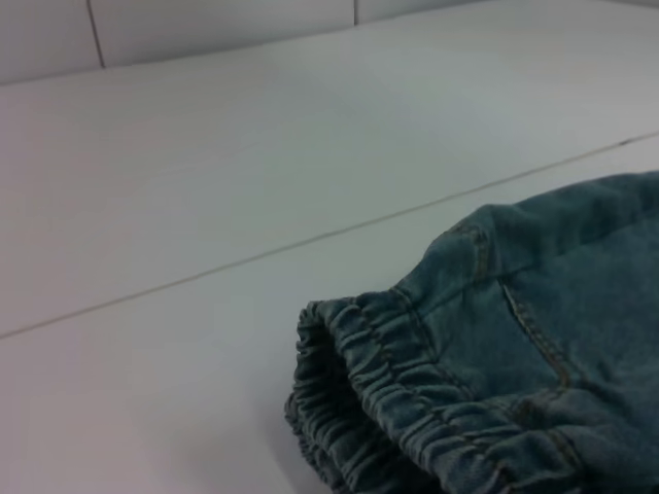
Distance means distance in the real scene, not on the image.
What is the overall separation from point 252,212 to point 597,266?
236mm

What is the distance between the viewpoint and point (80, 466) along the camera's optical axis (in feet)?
0.881

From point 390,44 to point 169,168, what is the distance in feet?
1.543

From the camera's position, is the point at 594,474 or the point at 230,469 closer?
the point at 594,474

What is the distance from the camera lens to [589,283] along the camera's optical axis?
1.117 ft

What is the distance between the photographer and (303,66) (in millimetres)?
821

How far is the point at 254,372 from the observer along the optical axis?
0.313m

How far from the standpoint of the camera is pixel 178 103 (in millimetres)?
714

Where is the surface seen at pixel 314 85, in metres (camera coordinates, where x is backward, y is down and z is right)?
(-0.741, -0.194, -0.009)

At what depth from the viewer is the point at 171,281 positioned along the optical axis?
0.389 m

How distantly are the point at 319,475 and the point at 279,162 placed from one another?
1.098ft

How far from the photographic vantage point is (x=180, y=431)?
0.282m

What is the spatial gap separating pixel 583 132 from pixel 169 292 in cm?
39.3

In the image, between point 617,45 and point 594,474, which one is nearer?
point 594,474

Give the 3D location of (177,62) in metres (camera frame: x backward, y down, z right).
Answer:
(-0.882, -0.263, -0.202)

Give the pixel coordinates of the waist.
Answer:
[361,411]

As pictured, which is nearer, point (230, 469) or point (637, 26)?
point (230, 469)

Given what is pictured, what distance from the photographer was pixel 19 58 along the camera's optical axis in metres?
0.802
